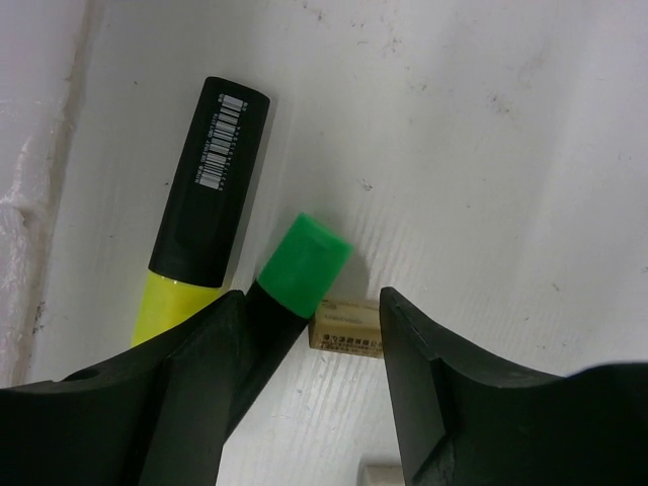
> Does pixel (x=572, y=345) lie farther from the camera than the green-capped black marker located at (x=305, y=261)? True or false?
true
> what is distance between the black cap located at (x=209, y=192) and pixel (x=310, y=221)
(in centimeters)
3.8 cm
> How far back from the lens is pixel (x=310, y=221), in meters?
0.150 m
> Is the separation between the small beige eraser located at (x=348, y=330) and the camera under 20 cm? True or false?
true
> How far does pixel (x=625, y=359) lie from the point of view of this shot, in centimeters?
19.3 cm
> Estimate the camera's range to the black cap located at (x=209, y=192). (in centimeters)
14.2 cm
